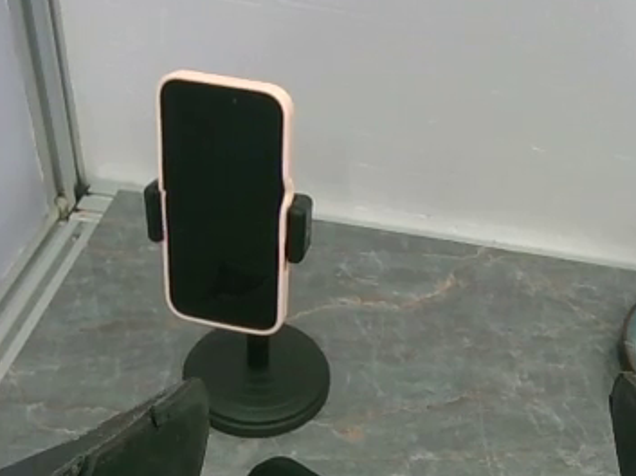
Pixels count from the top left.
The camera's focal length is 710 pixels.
Would a small move of the gripper to the camera's right take it farther from the pink-cased phone? -> yes
Looking through the wrist camera, on which side of the gripper would you not find the pink-cased phone: left or right? -> right
